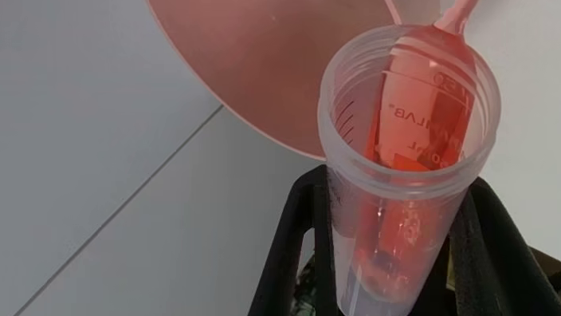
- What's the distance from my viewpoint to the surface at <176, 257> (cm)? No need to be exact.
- Depth: 51 cm.
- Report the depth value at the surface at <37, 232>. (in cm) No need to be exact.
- Around 36 cm.
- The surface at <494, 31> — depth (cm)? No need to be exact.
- Around 24 cm.
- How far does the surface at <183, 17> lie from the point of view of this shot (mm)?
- The surface at <183, 17> sits about 283 mm away.
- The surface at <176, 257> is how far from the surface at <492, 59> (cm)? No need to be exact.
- About 36 cm, straight-line.
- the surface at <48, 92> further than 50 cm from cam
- No.
